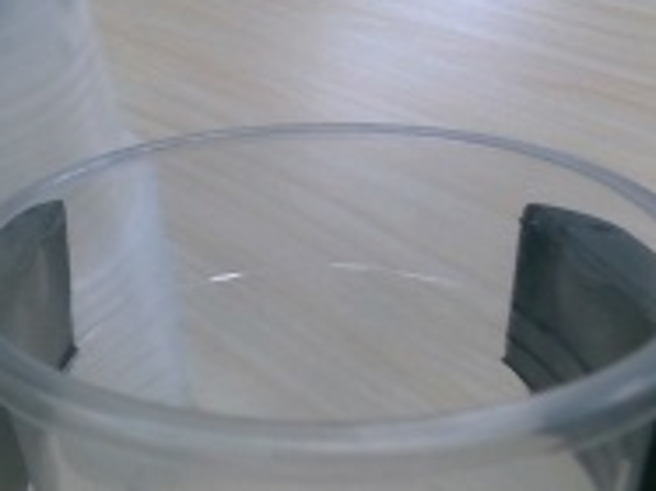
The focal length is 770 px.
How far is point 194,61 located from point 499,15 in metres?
0.16

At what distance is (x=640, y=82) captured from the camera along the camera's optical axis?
1.188 ft

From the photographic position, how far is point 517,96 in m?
0.35

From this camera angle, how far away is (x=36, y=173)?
0.12m

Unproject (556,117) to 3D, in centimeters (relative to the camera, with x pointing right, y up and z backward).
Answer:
(9.7, 5.6, -34.2)

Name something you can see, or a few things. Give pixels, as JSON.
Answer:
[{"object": "single clear plastic cup", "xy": [328, 370]}]

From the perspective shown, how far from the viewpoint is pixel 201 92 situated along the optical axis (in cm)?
35.0

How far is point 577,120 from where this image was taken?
1.120 feet

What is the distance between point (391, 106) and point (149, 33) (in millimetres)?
136

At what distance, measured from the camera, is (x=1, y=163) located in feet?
0.40

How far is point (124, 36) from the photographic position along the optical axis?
38.4cm

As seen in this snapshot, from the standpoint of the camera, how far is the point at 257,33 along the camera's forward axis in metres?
0.39

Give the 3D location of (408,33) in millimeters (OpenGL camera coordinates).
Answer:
(40, 108, -391)
